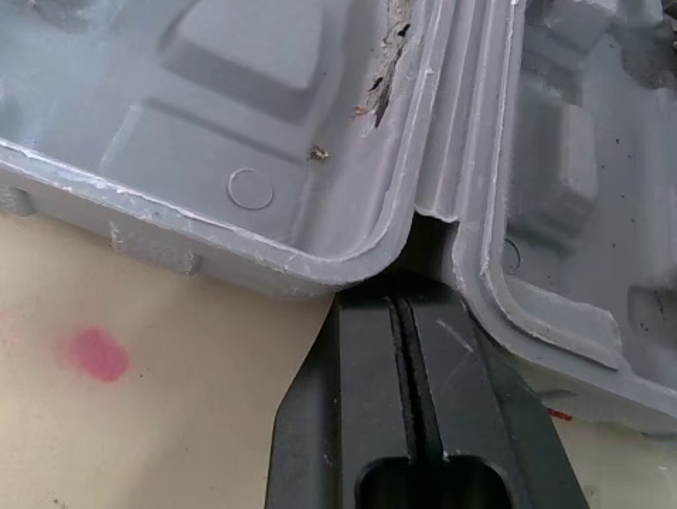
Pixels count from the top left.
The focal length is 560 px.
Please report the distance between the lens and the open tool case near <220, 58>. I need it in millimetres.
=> Maybe 102 millimetres.
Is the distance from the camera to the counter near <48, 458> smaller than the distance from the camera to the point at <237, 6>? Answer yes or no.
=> Yes.
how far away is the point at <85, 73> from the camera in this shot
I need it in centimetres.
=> 9.7 centimetres, roughly.
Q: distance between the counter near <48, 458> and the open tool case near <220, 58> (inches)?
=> Around 2.8 inches.
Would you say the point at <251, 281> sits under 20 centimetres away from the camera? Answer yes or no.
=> Yes.
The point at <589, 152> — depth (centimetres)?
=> Roughly 11.7 centimetres from the viewpoint.
